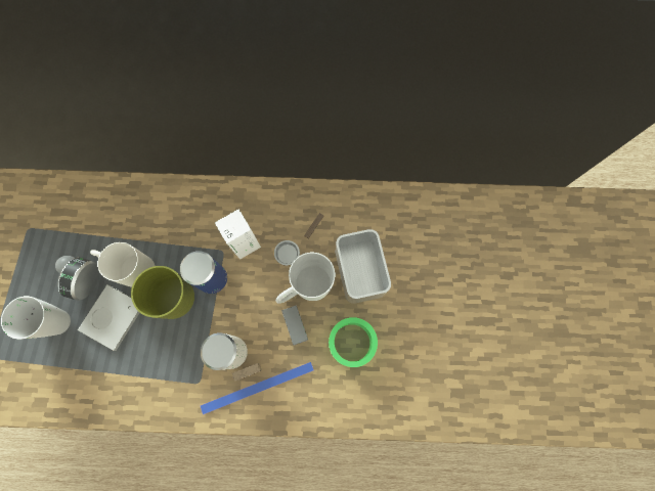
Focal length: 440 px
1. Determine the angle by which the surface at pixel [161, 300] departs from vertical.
About 90°.
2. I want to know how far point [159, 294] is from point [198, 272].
About 16.8 centimetres.
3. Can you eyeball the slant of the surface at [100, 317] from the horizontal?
About 0°.
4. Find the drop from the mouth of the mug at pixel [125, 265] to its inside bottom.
About 9.4 centimetres.
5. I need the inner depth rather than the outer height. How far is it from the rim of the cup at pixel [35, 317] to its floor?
About 10.9 centimetres.
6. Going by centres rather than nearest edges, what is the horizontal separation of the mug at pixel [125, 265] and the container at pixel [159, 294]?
About 10.0 centimetres.
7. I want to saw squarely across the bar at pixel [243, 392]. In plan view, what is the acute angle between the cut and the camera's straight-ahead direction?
About 21°.
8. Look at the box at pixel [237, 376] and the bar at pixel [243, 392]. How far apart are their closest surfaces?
About 1.9 centimetres.
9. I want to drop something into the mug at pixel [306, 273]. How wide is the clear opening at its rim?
About 8.7 centimetres.
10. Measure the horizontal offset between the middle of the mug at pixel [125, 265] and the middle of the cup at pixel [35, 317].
About 19.2 centimetres.
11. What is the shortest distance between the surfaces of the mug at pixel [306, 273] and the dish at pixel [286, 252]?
About 1.9 centimetres.
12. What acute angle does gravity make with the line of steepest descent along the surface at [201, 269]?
About 90°.
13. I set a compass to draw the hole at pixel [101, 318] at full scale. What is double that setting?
About 4.5 centimetres.
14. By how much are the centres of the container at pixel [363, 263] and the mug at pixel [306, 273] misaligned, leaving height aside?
About 10.6 centimetres.
